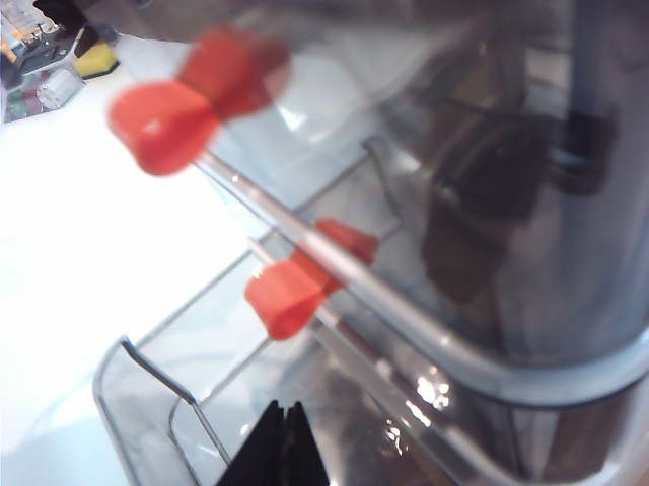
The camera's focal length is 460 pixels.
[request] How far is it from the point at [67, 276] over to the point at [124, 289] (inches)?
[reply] 3.3 inches
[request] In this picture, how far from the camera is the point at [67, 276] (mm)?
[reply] 453 millimetres
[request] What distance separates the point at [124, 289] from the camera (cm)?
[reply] 41.1 centimetres
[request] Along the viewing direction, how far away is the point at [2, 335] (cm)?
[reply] 42.7 centimetres
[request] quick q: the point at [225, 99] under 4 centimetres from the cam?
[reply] No
